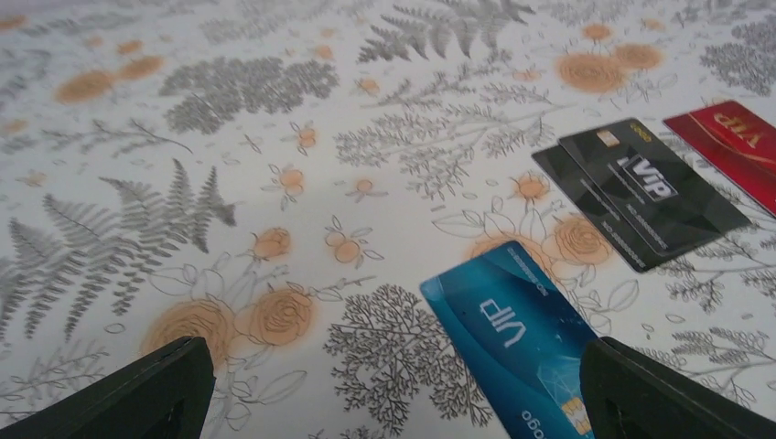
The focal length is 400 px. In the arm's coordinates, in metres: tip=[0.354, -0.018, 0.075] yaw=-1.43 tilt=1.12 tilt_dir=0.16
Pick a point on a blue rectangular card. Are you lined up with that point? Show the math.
Blue rectangular card: at (518, 331)
Spot straight below the gripper: (406, 423)
Offset right in the image ≈ 0.047 m
Offset up in the image ≈ 0.035 m
Image right, in the arm's axes = (cos(yaw), sin(yaw)) = (cos(-1.43), sin(-1.43)) = (0.140, -0.990)
Image up, in the arm's axes = (-sin(yaw), cos(yaw)) = (0.990, 0.140)
Move = offset right * image right + offset up * image up = 0.047 * (0.140, -0.990) + 0.035 * (0.990, 0.140) = (0.041, -0.042) m
Target = tip + move = (0.354, -0.018) + (0.041, -0.042) = (0.395, -0.060) m
Length of the move = sqrt(0.041^2 + (-0.042)^2) = 0.059 m
Lined up (within 0.02 m)? 0.059 >= 0.02, so no
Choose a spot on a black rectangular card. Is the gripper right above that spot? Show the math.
Black rectangular card: at (680, 215)
Spot straight below the gripper: (406, 423)
Offset right in the image ≈ 0.138 m
Offset up in the image ≈ 0.092 m
Image right, in the arm's axes = (cos(yaw), sin(yaw)) = (cos(-1.43), sin(-1.43)) = (0.140, -0.990)
Image up, in the arm's axes = (-sin(yaw), cos(yaw)) = (0.990, 0.140)
Move = offset right * image right + offset up * image up = 0.138 * (0.140, -0.990) + 0.092 * (0.990, 0.140) = (0.110, -0.124) m
Target = tip + move = (0.354, -0.018) + (0.110, -0.124) = (0.464, -0.142) m
Length of the move = sqrt(0.110^2 + (-0.124)^2) = 0.166 m
Lined up (within 0.02 m)? 0.166 >= 0.02, so no
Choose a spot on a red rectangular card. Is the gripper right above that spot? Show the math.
Red rectangular card: at (731, 136)
Spot straight below the gripper: (406, 423)
Offset right in the image ≈ 0.190 m
Offset up in the image ≈ 0.146 m
Image right, in the arm's axes = (cos(yaw), sin(yaw)) = (cos(-1.43), sin(-1.43)) = (0.140, -0.990)
Image up, in the arm's axes = (-sin(yaw), cos(yaw)) = (0.990, 0.140)
Move = offset right * image right + offset up * image up = 0.190 * (0.140, -0.990) + 0.146 * (0.990, 0.140) = (0.171, -0.168) m
Target = tip + move = (0.354, -0.018) + (0.171, -0.168) = (0.525, -0.186) m
Length of the move = sqrt(0.171^2 + (-0.168)^2) = 0.240 m
Lined up (within 0.02 m)? 0.240 >= 0.02, so no
